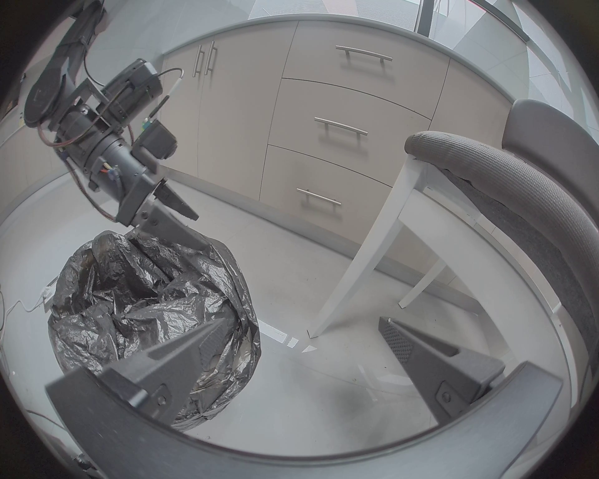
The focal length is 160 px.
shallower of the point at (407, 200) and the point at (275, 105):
The point at (407, 200).
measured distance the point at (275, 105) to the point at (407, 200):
19.9 inches.
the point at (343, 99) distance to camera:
13.8 inches.
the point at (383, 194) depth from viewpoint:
17.7 inches.
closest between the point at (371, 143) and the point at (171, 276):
The point at (171, 276).
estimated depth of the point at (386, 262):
24.0 inches.
